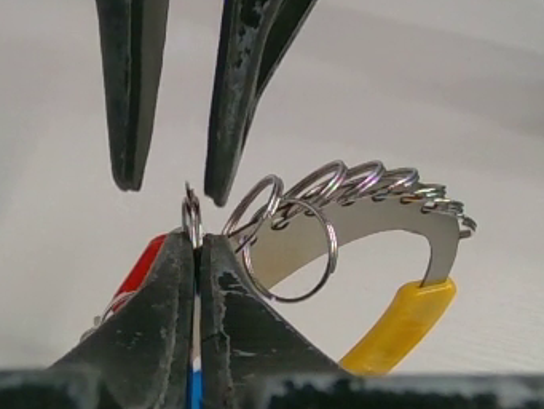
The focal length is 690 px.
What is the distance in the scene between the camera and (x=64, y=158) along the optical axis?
0.339m

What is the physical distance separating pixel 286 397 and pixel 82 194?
307 millimetres

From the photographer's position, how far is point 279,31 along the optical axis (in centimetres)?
15.1

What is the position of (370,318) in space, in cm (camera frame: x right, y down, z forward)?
(4.2, 5.0, 31.1)

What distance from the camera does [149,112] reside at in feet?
0.492

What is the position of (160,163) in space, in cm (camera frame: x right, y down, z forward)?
(-5.8, -2.1, 35.1)

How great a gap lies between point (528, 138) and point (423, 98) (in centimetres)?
6.6

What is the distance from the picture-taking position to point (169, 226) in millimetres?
324

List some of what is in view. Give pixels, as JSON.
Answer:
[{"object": "yellow-ended curved band", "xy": [396, 323]}]

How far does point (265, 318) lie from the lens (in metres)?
0.098

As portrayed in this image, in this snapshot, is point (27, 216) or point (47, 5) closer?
point (27, 216)

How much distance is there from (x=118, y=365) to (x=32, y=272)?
0.748 feet

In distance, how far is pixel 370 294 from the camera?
1.051ft

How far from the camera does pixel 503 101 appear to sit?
449 millimetres

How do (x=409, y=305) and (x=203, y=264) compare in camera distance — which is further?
(x=409, y=305)

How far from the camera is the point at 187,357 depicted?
0.282 feet

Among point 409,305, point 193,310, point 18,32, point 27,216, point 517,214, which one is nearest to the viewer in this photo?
point 193,310

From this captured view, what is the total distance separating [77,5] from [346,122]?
0.190 metres
